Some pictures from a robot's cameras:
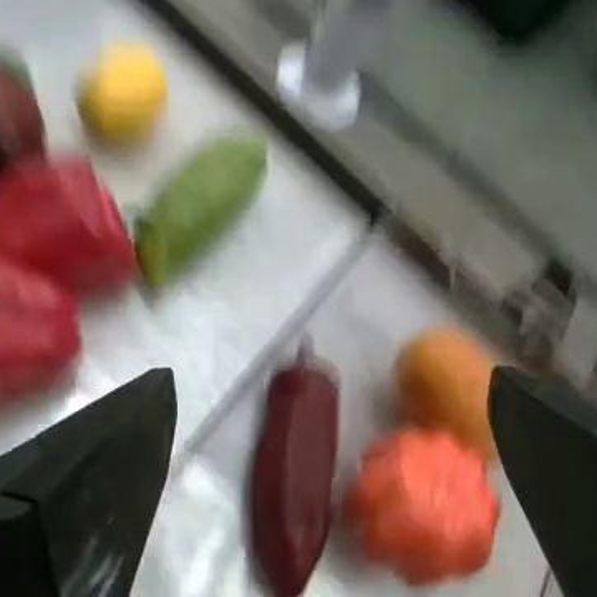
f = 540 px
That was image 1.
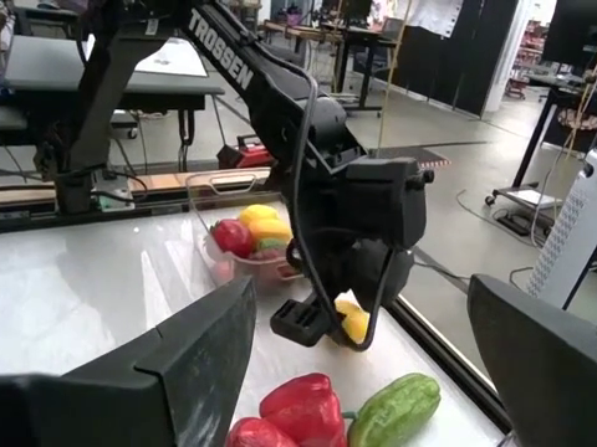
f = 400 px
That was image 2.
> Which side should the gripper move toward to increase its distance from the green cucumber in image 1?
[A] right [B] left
A
